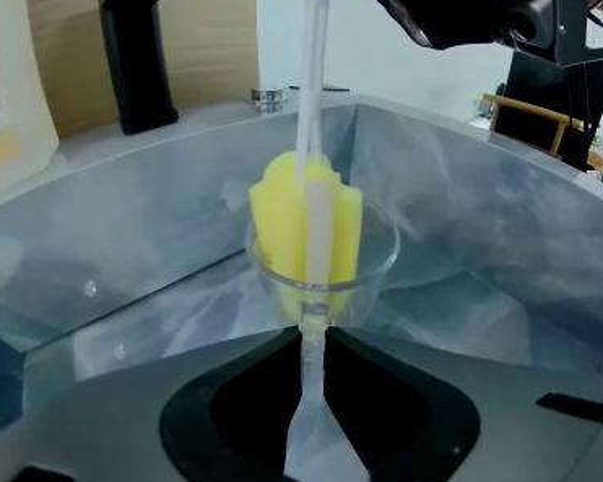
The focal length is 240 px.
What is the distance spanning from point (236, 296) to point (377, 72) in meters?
0.834

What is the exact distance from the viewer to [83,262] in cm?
15.5

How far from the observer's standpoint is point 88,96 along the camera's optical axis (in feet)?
0.599

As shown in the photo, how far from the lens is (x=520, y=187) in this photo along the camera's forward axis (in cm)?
15.3

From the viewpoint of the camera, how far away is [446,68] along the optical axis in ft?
2.851

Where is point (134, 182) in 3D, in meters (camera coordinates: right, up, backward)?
(-0.118, 0.039, -0.150)

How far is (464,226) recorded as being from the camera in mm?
211

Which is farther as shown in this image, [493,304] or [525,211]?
[493,304]

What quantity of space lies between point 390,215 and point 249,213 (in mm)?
163

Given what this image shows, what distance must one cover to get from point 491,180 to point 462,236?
0.065m

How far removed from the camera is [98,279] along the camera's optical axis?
0.563 feet

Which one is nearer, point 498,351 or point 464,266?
point 498,351

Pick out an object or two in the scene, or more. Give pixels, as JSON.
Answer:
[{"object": "clear cup", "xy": [322, 262]}]

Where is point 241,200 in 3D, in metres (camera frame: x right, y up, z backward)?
(-0.056, 0.037, -0.221)

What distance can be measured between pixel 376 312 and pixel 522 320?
145 mm

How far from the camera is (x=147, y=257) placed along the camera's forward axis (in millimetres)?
192

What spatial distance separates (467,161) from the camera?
0.590 ft

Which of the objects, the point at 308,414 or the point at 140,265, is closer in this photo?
the point at 308,414
